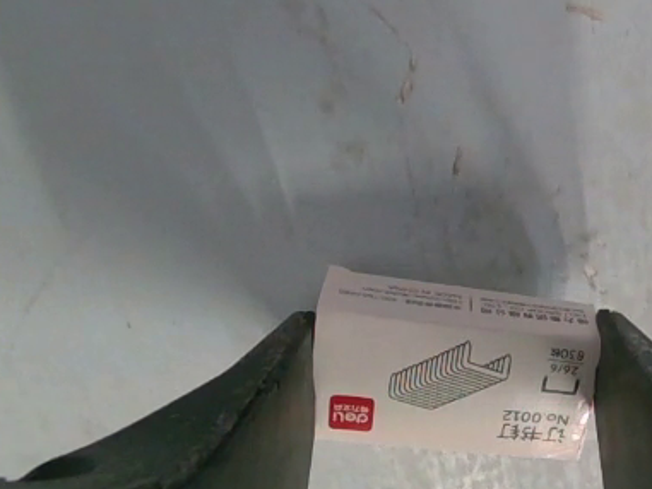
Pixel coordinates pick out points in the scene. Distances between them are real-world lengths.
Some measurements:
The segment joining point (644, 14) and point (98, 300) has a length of 0.120 meters.
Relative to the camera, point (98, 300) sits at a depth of 0.155 meters.
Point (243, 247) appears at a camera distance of 0.150 meters.
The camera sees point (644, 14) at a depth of 0.131 meters.
